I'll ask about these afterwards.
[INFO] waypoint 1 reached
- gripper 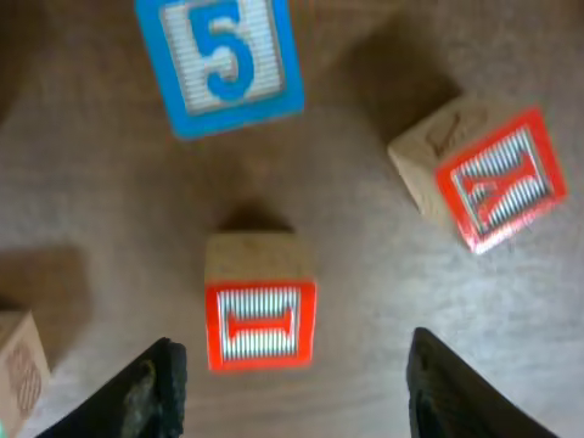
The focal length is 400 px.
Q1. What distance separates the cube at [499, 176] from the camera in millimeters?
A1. approximately 102mm

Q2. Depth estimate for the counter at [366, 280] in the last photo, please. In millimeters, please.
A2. approximately 145mm

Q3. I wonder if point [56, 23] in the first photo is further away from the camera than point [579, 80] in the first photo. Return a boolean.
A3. false

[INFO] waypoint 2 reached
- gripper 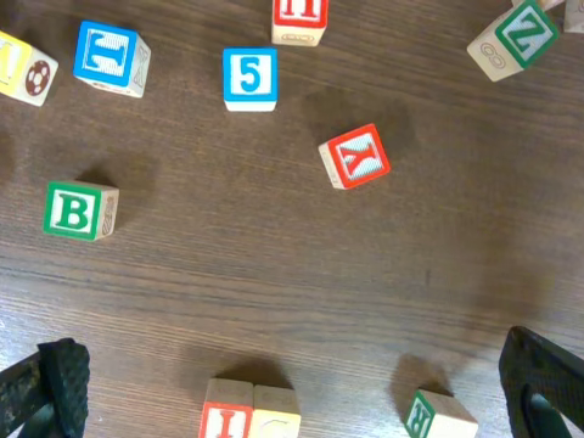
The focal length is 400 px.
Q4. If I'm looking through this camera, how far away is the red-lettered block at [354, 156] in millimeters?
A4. approximately 229mm

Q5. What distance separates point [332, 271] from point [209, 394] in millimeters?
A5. approximately 111mm

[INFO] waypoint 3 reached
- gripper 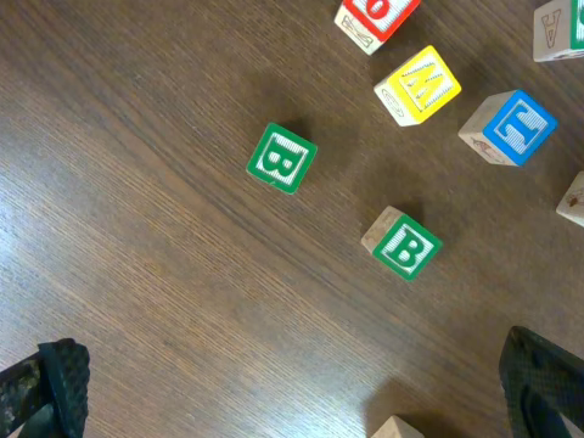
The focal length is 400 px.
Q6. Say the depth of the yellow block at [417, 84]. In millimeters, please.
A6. approximately 211mm

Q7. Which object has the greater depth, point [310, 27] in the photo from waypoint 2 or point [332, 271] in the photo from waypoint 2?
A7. point [332, 271] in the photo from waypoint 2

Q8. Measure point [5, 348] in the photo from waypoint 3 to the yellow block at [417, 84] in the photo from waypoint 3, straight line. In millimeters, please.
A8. approximately 314mm

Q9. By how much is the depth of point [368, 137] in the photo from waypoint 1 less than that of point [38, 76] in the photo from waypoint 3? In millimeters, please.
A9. 109mm

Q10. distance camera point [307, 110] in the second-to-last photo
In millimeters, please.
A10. approximately 254mm

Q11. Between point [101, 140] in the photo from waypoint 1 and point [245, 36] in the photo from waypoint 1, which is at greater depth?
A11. point [101, 140] in the photo from waypoint 1

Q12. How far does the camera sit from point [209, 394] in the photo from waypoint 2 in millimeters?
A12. approximately 247mm

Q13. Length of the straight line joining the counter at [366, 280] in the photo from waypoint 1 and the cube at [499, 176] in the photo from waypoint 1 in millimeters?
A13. approximately 61mm

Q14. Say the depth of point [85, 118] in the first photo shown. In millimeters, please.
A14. approximately 111mm

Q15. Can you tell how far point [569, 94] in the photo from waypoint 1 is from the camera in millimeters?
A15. approximately 130mm

